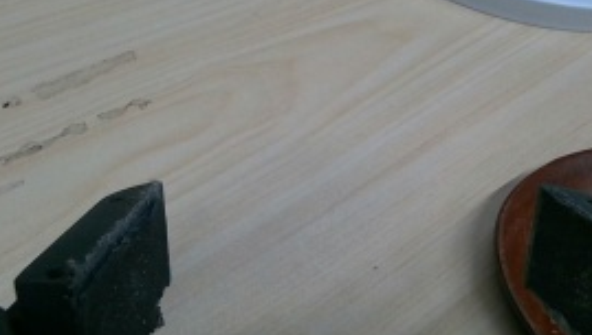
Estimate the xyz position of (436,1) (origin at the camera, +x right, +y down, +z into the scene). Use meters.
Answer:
(0.067, -0.078, 0.226)

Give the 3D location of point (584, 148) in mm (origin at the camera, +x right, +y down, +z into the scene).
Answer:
(109, -7, 178)

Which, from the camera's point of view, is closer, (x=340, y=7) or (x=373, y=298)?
(x=373, y=298)

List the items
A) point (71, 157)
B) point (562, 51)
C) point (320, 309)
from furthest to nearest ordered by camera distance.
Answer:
point (562, 51) > point (71, 157) > point (320, 309)

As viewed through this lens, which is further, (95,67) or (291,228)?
(95,67)

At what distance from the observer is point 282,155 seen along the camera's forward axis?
0.168 metres

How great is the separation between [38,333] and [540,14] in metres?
0.230

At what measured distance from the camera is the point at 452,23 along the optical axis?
8.54 inches

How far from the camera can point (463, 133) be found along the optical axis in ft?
0.587

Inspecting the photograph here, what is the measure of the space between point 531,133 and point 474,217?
4.8cm

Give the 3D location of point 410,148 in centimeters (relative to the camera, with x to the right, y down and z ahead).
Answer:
(4.2, -0.7, 17.3)

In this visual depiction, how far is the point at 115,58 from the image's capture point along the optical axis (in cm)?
19.1

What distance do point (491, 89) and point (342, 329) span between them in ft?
0.388

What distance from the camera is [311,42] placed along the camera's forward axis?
0.203 metres

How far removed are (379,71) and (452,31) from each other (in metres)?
0.045

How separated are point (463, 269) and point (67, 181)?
0.426 ft

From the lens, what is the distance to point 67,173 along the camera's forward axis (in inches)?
6.25

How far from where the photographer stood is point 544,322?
0.131 metres

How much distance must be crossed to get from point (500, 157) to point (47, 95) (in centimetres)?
16.8

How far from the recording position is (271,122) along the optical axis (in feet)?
0.580

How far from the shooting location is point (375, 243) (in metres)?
0.150

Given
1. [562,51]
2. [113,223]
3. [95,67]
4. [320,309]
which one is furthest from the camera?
[562,51]
